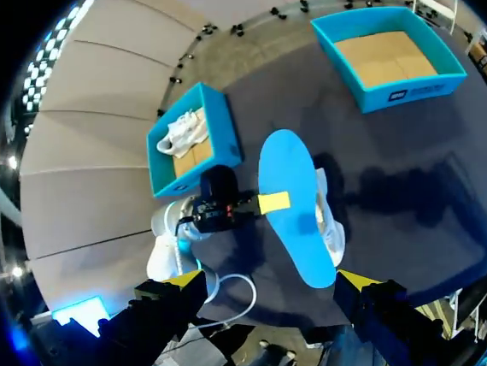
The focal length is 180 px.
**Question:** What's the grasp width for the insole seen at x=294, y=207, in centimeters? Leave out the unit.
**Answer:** 7.5

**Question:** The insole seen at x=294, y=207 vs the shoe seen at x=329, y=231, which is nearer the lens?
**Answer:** insole

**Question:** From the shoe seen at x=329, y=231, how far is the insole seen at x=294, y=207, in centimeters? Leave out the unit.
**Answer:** 20.2

